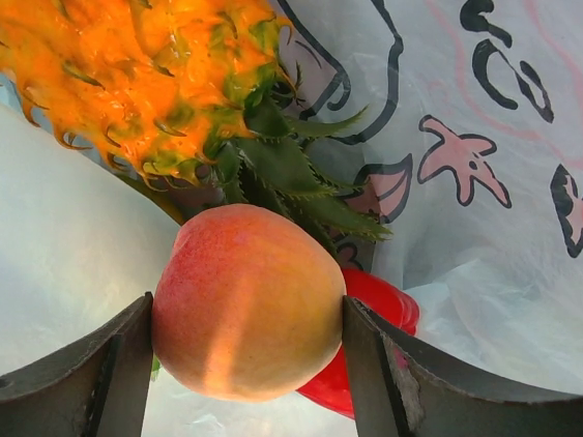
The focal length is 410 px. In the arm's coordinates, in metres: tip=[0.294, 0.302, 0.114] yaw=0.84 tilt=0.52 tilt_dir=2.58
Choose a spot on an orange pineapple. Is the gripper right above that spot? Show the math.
Orange pineapple: pixel (134, 73)
Where the gripper would land: (249, 305)
Error right in the picture: about -0.036 m
Error up in the picture: about 0.079 m
Picture right, in the arm's axes = (cos(yaw), sin(yaw)) = (cos(0.84), sin(0.84)) = (0.667, 0.745)
Picture up, in the arm's axes = (-sin(yaw), cos(yaw)) = (-0.745, 0.667)
Move = error right * picture right + error up * picture up = -0.036 * (0.667, 0.745) + 0.079 * (-0.745, 0.667) = (-0.083, 0.026) m
Target = tip + move = (0.294, 0.302) + (-0.083, 0.026) = (0.211, 0.328) m
Distance to move = sqrt((-0.083)^2 + 0.026^2) = 0.087 m
Lined up (within 0.02 m)? 0.087 >= 0.02, so no
